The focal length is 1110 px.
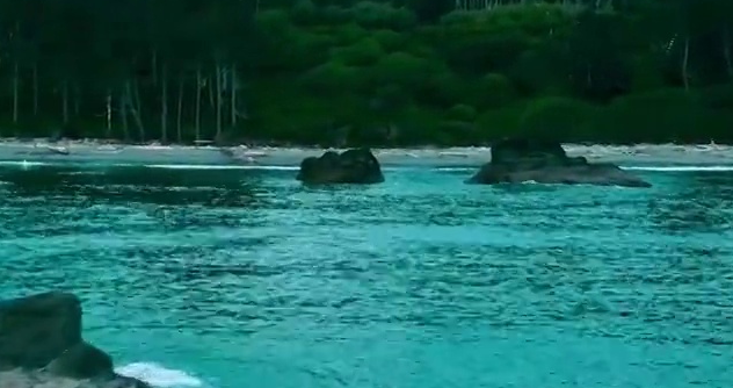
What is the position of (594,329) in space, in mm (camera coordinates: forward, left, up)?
(30729, -6083, -3640)

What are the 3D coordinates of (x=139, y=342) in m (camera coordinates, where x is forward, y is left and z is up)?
(27.83, 5.77, -3.77)

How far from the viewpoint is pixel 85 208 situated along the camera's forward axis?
59.5m

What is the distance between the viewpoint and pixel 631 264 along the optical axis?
141 feet

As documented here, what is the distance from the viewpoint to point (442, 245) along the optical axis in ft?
155

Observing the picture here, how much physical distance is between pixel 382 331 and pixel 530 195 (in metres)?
44.8

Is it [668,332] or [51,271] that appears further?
[51,271]

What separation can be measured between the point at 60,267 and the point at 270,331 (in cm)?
1299

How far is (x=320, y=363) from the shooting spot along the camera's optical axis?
1020 inches

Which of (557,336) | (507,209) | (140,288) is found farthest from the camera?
(507,209)

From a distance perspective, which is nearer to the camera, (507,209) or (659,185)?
(507,209)

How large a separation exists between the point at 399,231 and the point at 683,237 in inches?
493

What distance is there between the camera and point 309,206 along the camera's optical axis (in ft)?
212

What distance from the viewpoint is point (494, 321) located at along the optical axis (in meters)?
31.4

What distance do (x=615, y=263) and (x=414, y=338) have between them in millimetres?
16505

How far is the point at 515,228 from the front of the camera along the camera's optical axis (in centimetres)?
5416

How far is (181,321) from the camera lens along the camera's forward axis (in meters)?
30.4

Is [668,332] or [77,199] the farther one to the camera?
[77,199]

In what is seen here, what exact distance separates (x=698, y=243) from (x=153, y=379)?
31.5m

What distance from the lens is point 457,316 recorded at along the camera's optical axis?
3199 cm

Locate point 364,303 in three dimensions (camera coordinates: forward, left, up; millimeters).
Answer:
(33690, 80, -3312)

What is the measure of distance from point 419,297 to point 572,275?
741cm

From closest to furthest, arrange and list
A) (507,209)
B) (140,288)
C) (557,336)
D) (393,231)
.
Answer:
(557,336) → (140,288) → (393,231) → (507,209)
